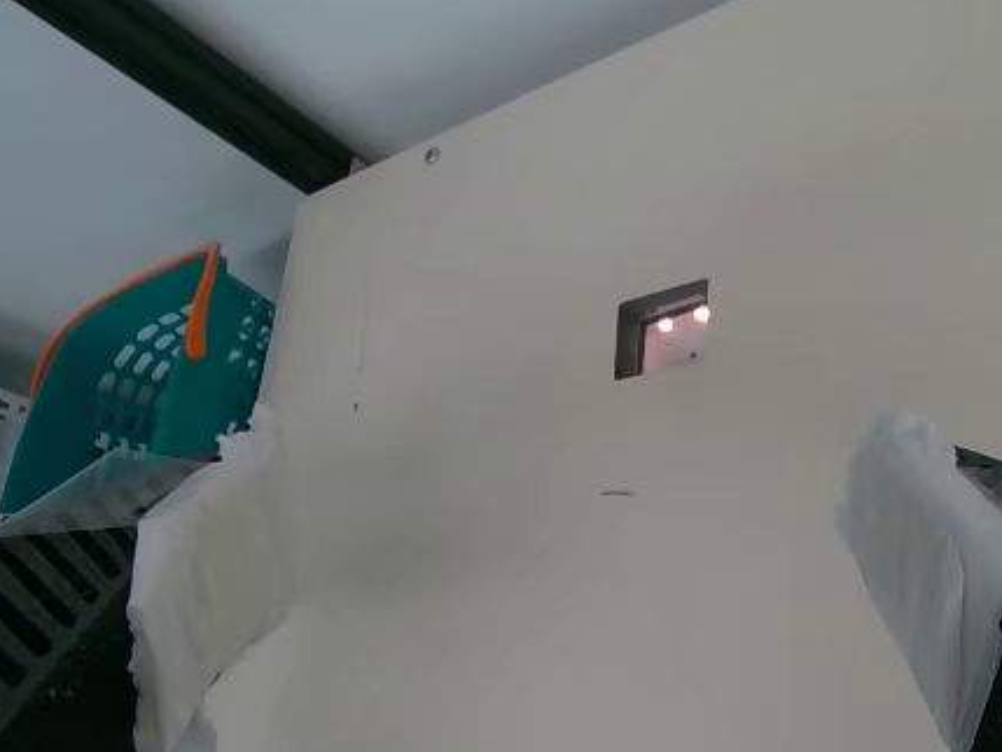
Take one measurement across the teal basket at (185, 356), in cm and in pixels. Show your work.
Physical size ≈ 26.4 cm
Edge pixels: (16, 444), (271, 317)
Size in the image = √((271 - 16)² + (444 - 317)²) = 285 px
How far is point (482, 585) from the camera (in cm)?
55.4
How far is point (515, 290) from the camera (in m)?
0.61
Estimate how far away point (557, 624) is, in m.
0.51
